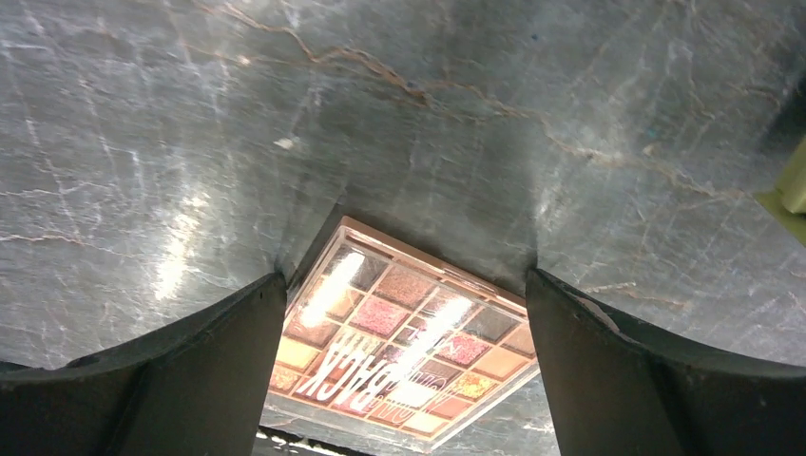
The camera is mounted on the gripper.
The Euclidean distance from the gripper fingertips to the square pink-brown eyeshadow palette at x=407, y=351 is 3.9 cm.
